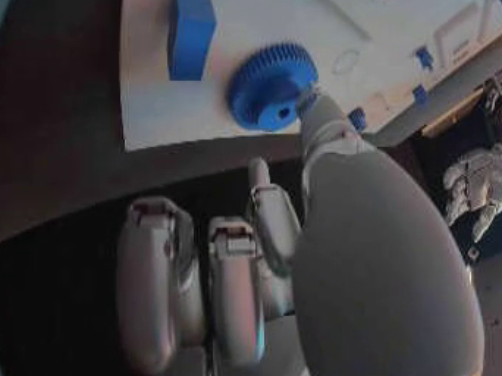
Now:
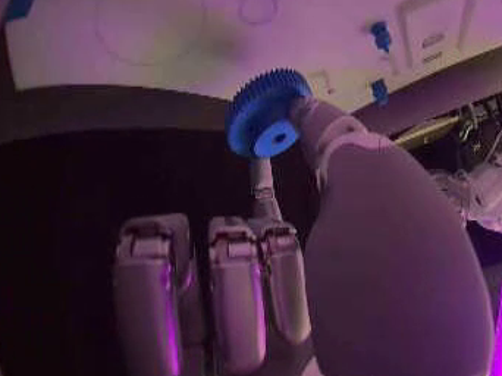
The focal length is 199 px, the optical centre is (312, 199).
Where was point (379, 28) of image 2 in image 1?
[422, 52]
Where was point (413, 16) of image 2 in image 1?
[446, 37]
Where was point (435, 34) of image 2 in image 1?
[462, 42]
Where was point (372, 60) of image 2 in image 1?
[415, 75]
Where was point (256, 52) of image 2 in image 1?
[337, 92]
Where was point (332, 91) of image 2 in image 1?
[389, 107]
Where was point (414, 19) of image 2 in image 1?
[447, 38]
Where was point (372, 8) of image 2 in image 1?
[418, 40]
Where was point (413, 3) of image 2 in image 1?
[446, 28]
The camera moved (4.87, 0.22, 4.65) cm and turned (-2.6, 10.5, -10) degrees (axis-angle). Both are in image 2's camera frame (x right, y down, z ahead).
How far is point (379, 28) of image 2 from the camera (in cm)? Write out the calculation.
Same point in image 1: (422, 52)
Lens distortion: too large to triangulate
Depth ≈ 13.7 cm
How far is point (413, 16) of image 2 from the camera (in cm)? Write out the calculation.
Same point in image 1: (446, 37)
Lens distortion: too large to triangulate
Depth ≈ 12.3 cm
